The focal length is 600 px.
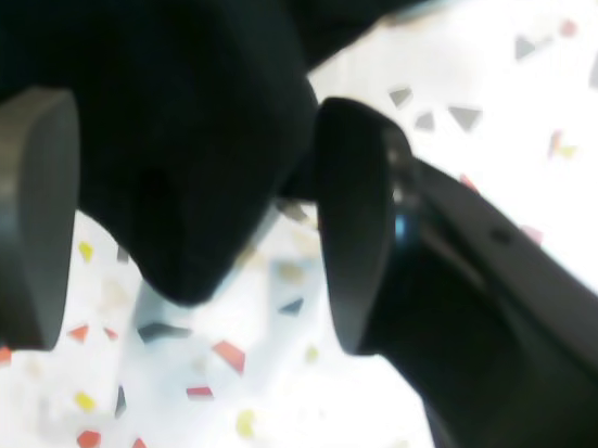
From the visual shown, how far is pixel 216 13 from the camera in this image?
154 millimetres

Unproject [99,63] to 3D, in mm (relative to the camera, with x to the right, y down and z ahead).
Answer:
(-56, -45, 157)

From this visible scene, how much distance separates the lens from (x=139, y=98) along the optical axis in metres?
0.16

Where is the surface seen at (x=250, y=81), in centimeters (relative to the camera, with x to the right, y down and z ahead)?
(-1.4, -3.9, 16.2)

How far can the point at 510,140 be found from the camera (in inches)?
7.78

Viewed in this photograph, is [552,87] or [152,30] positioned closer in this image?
[152,30]

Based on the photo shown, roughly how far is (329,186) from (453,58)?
0.10 m

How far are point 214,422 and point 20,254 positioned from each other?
15.0cm

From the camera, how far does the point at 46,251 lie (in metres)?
0.09

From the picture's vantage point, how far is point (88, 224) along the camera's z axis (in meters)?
0.20

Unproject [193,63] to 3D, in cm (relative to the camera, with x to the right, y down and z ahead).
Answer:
(-3.0, -4.5, 16.2)

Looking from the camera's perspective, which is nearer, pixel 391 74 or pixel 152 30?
pixel 152 30

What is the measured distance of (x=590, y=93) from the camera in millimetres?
195

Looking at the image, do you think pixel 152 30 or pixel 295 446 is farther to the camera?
pixel 295 446

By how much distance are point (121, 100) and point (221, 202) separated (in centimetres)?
4.4

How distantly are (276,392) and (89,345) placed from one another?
0.228 feet

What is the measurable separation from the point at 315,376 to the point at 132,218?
0.271 ft

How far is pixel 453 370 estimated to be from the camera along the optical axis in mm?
85

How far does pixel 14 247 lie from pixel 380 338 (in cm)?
5.8

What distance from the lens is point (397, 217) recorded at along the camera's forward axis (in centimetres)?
8.8

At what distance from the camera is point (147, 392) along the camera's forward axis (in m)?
0.21
